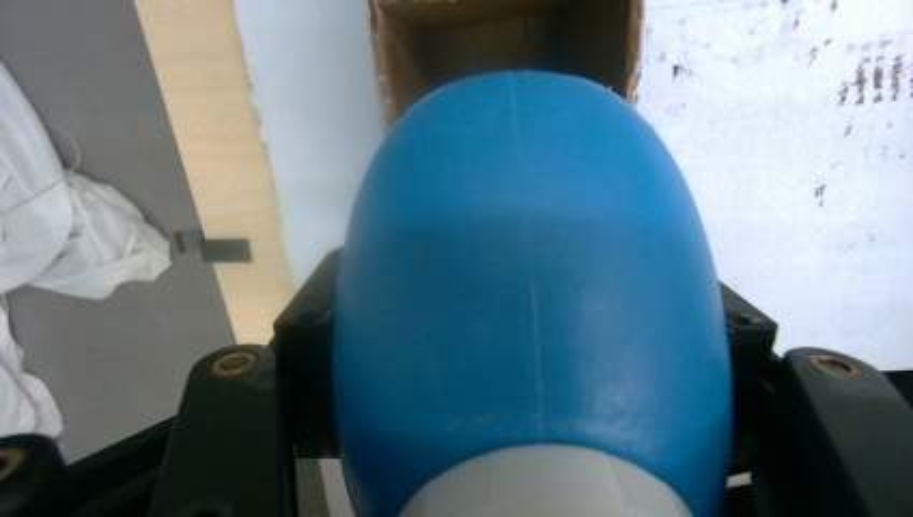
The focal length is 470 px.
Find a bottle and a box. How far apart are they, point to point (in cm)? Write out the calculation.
Bottle: at (528, 313), depth ≈ 6.3 cm
Box: at (507, 44), depth ≈ 32.3 cm
Difference across the image ≈ 15.8 cm
Depth difference = 32.3 − 6.3 = 26.0 cm
Total distance = √(difference across the image² + depth difference²) = √(15.8² + 26.0²) = 30.4 cm
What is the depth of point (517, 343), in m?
0.062
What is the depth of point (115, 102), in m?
1.024
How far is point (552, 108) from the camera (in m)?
0.077
